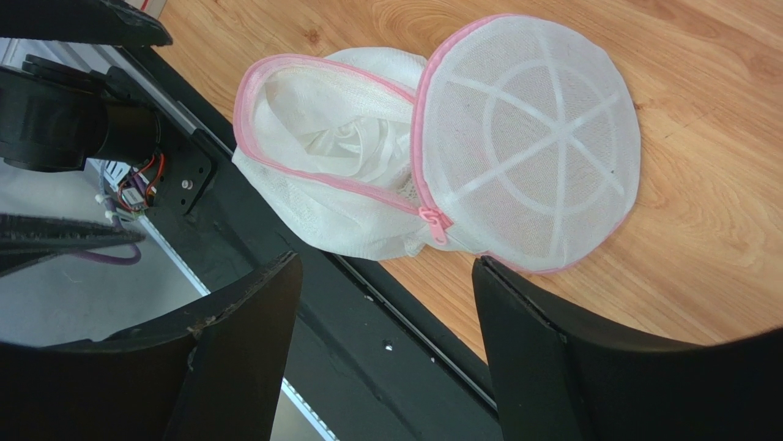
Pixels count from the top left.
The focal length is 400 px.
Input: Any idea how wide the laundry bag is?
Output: Close to 120 mm.
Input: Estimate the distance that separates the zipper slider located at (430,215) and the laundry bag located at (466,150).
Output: That's roughly 40 mm.
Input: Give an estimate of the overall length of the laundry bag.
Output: I'd say 272 mm.
